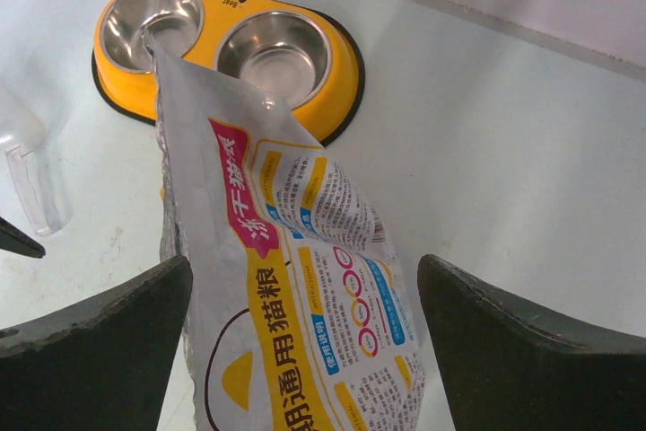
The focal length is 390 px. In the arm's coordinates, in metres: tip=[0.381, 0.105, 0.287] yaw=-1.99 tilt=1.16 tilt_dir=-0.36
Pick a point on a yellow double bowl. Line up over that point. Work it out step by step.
Yellow double bowl: pixel (265, 40)
Where the gripper would land: (323, 285)
Error right in the picture ≈ -0.082 m
Error up in the picture ≈ 0.318 m
Picture right, in the arm's axes = (cos(yaw), sin(yaw)) = (cos(-1.99), sin(-1.99)) = (-0.407, -0.913)
Picture up, in the arm's axes = (-sin(yaw), cos(yaw)) = (0.913, -0.407)
Move = error right · picture right + error up · picture up = -0.082 · (-0.407, -0.913) + 0.318 · (0.913, -0.407) = (0.324, -0.055) m
Target = tip + move = (0.381, 0.105) + (0.324, -0.055) = (0.705, 0.050) m
Distance to move = √(0.324² + (-0.055)²) = 0.329 m
Already lined up (within 0.02 m)? 0.329 ≥ 0.02, so no
